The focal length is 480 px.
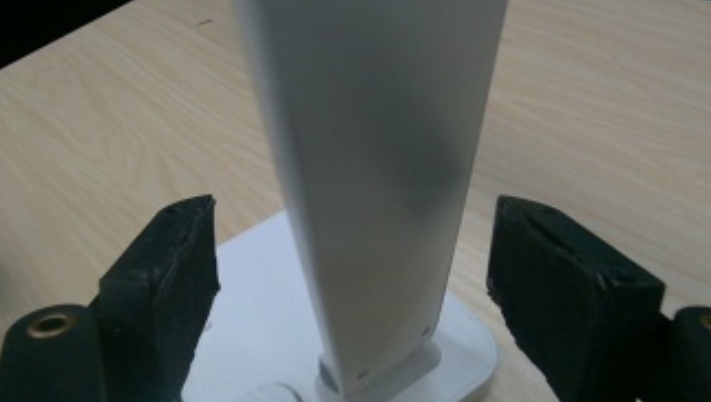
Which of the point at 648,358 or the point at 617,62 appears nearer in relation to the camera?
the point at 648,358

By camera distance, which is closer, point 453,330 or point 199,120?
point 453,330

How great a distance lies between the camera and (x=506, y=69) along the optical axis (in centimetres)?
32.4

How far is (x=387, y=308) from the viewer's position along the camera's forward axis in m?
0.143

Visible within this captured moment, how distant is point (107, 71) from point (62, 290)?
8.34 inches

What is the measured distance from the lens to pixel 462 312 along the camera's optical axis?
20.9 centimetres

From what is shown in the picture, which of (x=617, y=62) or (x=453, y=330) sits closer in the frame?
(x=453, y=330)

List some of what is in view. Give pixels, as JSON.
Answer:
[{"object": "stem", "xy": [374, 153]}]

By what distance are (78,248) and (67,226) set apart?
21mm

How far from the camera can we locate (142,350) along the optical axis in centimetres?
6.5

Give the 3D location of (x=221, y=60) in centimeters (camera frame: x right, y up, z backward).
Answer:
(-10.5, 11.0, -36.6)

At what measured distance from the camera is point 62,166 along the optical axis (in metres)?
0.302

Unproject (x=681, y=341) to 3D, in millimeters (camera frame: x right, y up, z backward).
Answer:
(42, -18, -66)

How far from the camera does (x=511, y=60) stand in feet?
1.081

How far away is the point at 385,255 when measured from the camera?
0.123 metres

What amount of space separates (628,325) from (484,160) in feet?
0.687

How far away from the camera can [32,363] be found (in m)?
0.054

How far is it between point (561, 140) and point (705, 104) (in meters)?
0.084
